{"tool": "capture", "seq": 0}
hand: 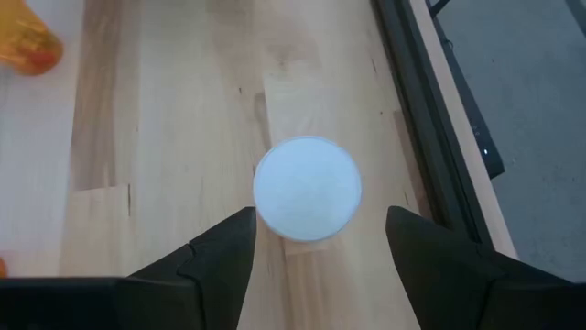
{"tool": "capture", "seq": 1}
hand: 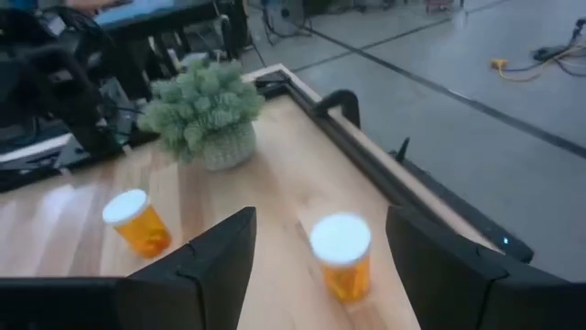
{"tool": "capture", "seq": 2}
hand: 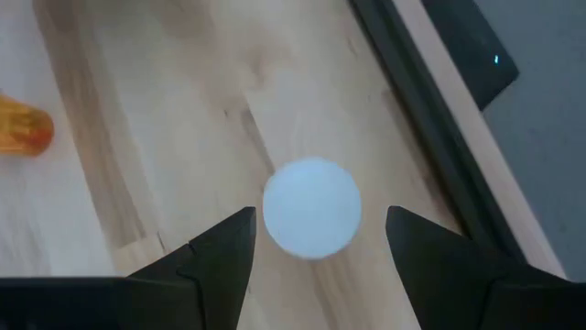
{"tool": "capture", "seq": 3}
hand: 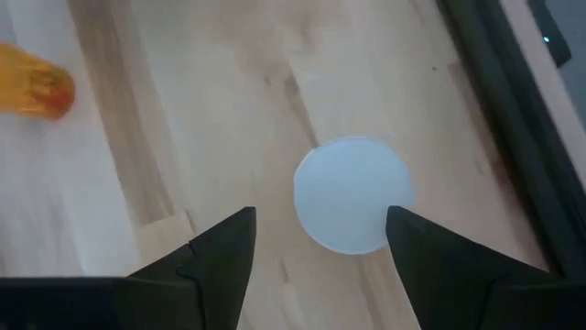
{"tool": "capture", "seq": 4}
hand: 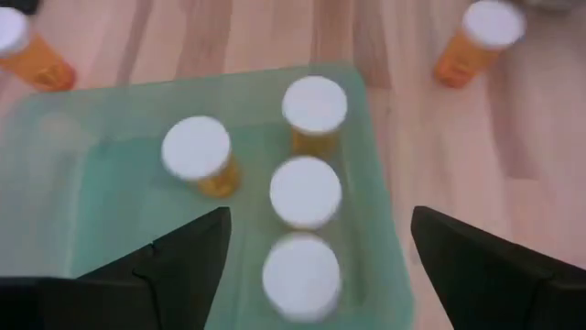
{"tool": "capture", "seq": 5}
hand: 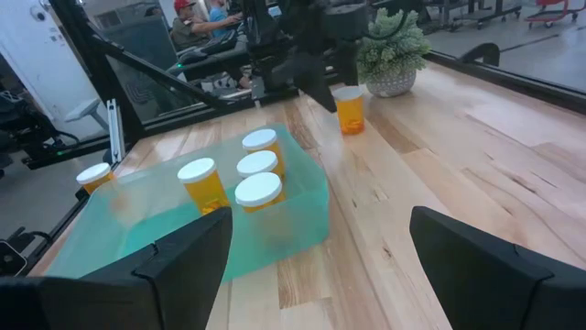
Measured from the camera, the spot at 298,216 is 26.4 centimeters away.
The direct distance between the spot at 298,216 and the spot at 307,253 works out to 4.6 centimeters.
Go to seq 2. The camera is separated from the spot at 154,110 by 21.9 centimeters.
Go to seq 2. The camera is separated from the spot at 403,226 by 9.1 centimeters.
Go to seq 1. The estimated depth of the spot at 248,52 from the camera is 382.5 centimeters.
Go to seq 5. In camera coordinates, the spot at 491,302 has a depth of 6.8 centimeters.
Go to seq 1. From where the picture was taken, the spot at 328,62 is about 313.2 centimeters away.
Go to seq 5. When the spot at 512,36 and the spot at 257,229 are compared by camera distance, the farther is the spot at 512,36.
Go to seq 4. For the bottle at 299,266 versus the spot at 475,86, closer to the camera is the bottle at 299,266.
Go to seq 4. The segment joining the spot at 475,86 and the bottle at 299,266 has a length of 25.3 centimeters.
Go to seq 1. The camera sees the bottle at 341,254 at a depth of 20.9 centimeters.
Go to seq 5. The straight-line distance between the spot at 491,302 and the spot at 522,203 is 26.3 centimeters.
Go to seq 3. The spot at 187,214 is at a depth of 18.9 centimeters.
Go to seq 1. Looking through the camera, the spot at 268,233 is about 32.3 centimeters away.
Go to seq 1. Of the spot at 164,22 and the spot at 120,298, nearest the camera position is the spot at 120,298.
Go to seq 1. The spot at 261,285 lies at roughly 27.5 centimeters from the camera.
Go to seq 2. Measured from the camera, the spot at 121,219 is 21.0 centimeters away.
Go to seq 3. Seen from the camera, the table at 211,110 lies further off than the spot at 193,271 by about 13.1 centimeters.
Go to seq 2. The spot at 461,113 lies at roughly 18.6 centimeters from the camera.
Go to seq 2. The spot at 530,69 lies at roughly 102.2 centimeters from the camera.
